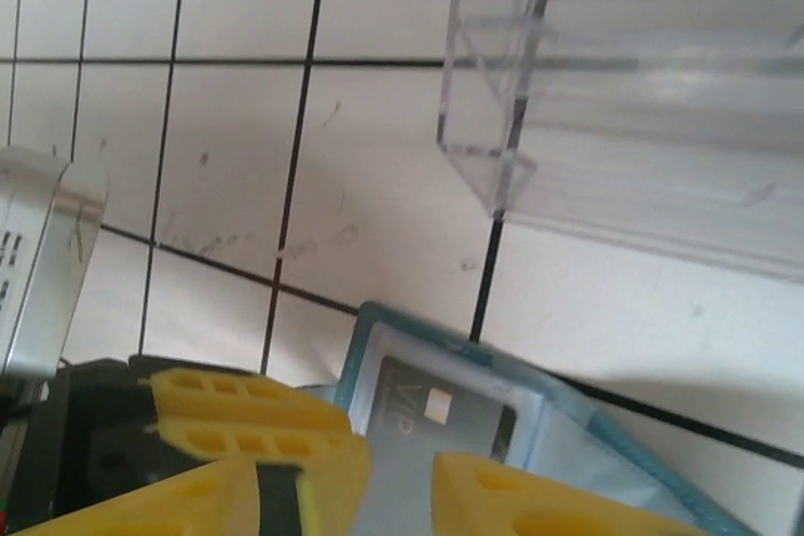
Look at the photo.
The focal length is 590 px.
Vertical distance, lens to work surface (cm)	19
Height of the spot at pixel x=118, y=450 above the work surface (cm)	12
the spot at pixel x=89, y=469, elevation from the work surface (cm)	13
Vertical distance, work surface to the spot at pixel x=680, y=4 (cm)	0
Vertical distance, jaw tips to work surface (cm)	12
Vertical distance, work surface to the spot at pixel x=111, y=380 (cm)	11
